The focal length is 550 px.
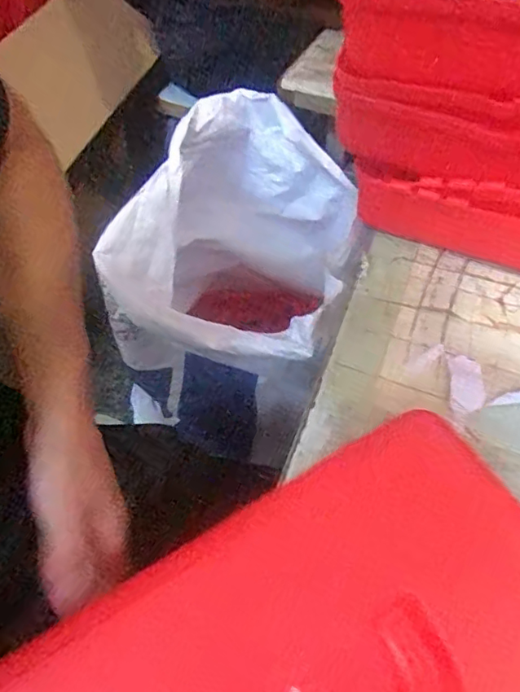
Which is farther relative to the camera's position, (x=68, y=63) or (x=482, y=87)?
(x=68, y=63)

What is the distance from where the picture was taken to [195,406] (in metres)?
0.70

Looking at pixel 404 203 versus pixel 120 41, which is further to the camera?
pixel 120 41

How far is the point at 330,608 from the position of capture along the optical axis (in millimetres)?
291

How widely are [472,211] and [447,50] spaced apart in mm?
139

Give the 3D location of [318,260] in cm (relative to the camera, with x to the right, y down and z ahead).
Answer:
(9.3, -13.7, 87.4)

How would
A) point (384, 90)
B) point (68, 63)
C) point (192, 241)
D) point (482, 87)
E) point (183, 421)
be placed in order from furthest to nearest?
point (68, 63) > point (192, 241) > point (183, 421) > point (384, 90) > point (482, 87)

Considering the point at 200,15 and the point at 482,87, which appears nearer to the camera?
the point at 482,87

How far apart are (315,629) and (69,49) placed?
116.8cm

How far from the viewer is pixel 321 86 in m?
0.70

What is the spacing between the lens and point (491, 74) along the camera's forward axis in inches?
15.00

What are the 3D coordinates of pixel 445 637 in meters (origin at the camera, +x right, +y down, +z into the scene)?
(0.094, 0.147, 0.278)

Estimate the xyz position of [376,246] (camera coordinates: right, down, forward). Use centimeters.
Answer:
(11.8, -10.2, 56.0)

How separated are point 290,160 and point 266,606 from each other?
24.45 inches

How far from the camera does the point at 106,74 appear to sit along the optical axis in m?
1.12

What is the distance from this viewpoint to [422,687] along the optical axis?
265 mm

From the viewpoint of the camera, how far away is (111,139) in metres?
1.10

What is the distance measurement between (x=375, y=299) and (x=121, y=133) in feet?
2.68

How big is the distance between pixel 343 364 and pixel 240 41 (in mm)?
791

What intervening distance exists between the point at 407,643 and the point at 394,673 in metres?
0.01

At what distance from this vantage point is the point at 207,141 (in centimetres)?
72.0

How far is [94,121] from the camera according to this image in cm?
112.9

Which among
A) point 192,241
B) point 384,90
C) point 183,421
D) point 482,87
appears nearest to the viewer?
point 482,87
